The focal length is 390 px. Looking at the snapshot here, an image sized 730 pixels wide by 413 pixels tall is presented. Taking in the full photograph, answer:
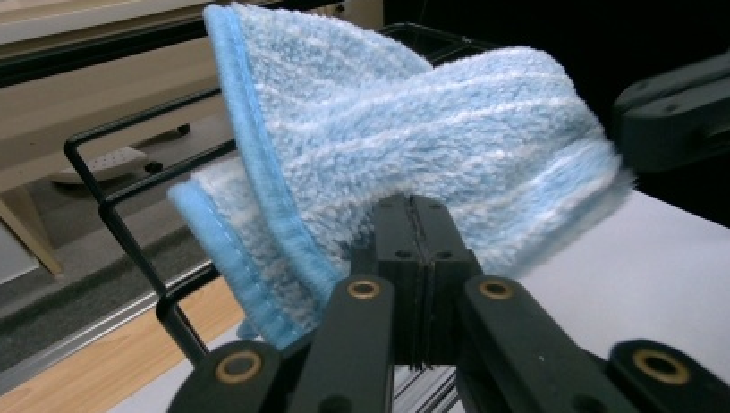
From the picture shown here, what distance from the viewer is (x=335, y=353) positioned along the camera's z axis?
0.055 meters

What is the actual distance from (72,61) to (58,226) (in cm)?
94.6

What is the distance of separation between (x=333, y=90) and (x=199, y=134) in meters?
1.924

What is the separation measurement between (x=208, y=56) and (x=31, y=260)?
823mm

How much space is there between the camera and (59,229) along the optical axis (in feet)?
4.633

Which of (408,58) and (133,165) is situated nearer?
(408,58)

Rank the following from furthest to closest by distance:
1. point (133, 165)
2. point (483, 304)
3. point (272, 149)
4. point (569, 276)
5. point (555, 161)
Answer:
point (133, 165), point (569, 276), point (555, 161), point (272, 149), point (483, 304)

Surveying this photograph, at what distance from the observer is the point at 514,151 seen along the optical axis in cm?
12.8

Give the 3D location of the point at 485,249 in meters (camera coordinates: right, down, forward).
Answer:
(0.035, 0.013, 0.113)

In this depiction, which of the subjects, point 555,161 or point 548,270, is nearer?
point 555,161

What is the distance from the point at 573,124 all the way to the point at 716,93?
0.129 feet

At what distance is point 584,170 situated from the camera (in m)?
0.129

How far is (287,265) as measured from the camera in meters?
0.097

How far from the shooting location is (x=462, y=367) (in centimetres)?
7.7

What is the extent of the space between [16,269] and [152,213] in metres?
0.421

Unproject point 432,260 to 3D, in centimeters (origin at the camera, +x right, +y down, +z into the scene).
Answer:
(1.4, 1.1, 7.9)

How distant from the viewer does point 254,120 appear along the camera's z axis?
0.334 ft

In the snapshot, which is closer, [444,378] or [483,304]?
[483,304]

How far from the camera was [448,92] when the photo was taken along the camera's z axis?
0.446 feet

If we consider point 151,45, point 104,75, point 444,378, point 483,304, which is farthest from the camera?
point 104,75

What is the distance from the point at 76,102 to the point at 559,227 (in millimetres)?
1333

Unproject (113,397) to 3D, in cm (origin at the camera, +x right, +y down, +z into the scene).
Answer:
(-22.8, 17.4, 35.1)

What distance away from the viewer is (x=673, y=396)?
47mm
